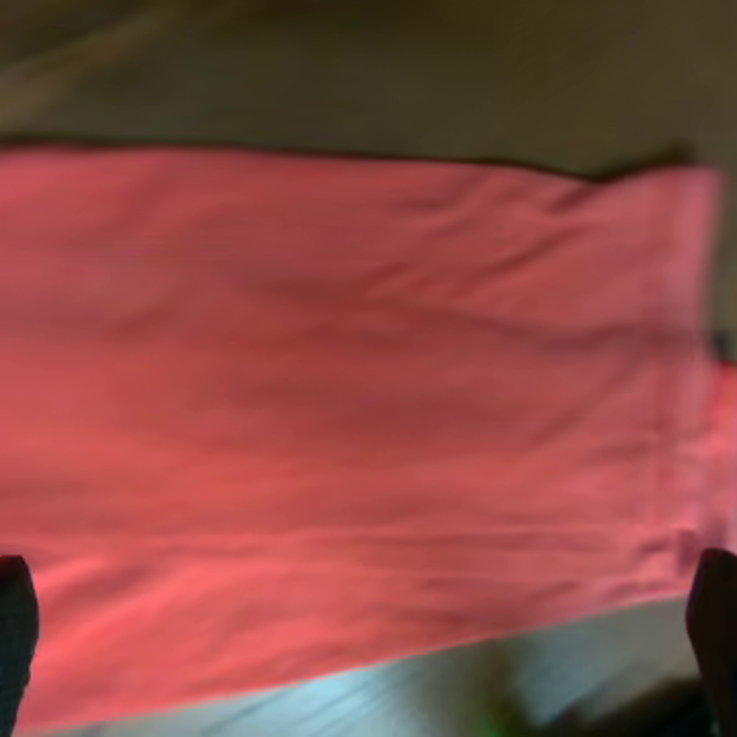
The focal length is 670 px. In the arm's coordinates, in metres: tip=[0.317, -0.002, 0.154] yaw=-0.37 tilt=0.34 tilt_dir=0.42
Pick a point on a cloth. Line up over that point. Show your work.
Cloth: pixel (324, 398)
Going straight down, the gripper lands at: (254, 376)
Offset right in the picture: about 0.026 m
Offset up in the picture: about -0.010 m
Picture right, in the arm's axes = (cos(yaw), sin(yaw)) = (cos(-0.37), sin(-0.37)) = (0.932, -0.362)
Picture up, in the arm's axes = (-sin(yaw), cos(yaw)) = (0.362, 0.932)
Move = offset right * picture right + offset up * picture up = 0.026 * (0.932, -0.362) + (-0.010) * (0.362, 0.932) = (0.021, -0.019) m
New position = tip + move = (0.317, -0.002) + (0.021, -0.019) = (0.338, -0.021) m
Length of the move = sqrt(0.021^2 + (-0.019)^2) = 0.028 m
Lined up before the move (within 0.02 m)? 0.028 >= 0.02, so no
